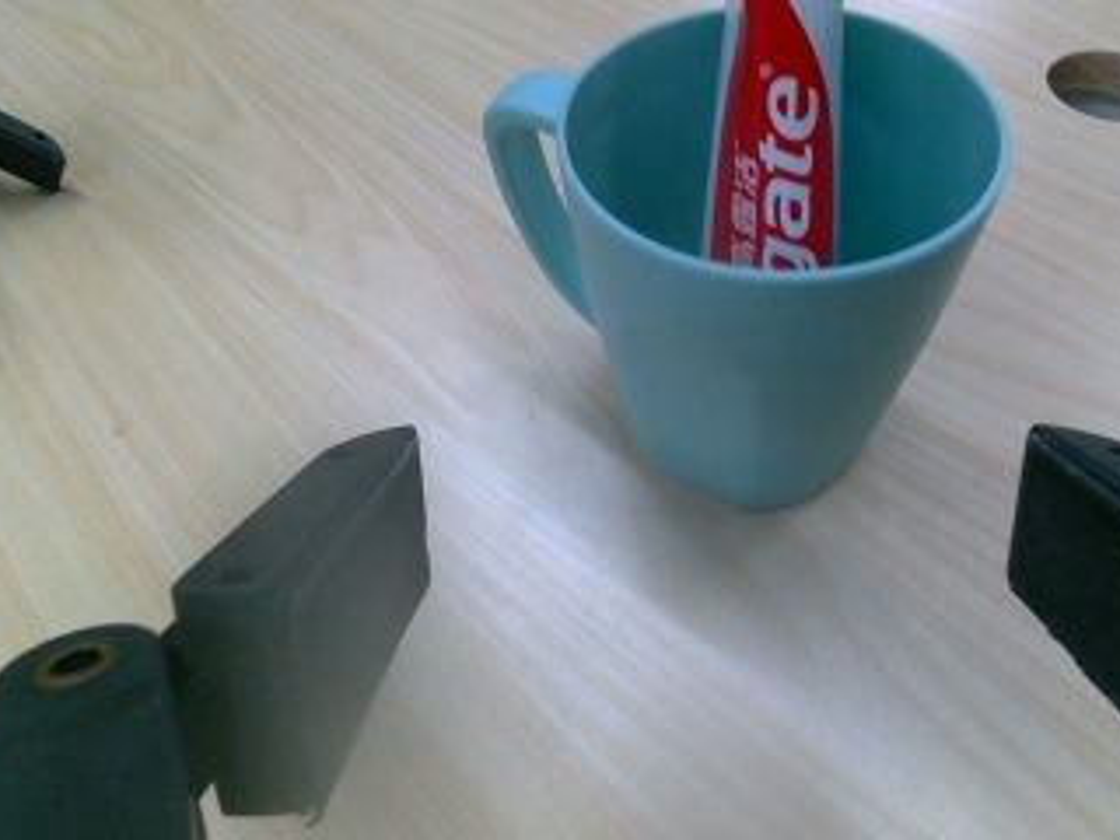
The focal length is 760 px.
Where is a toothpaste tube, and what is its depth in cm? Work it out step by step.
Position in the image: (771, 183)
Edges: (716, 131), (839, 136)
Size in pixels = √((839 − 716)² + (136 − 131)²) = 123 px
Physical size ≈ 2.4 cm
Depth = focal length × physical size / size in pixels = 760 × 2.4 / 123 = 14.8 cm
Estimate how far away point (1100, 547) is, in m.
0.080
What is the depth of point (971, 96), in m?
0.153
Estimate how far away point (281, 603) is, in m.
0.064
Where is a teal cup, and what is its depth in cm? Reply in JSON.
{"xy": [761, 358], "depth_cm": 14.7}
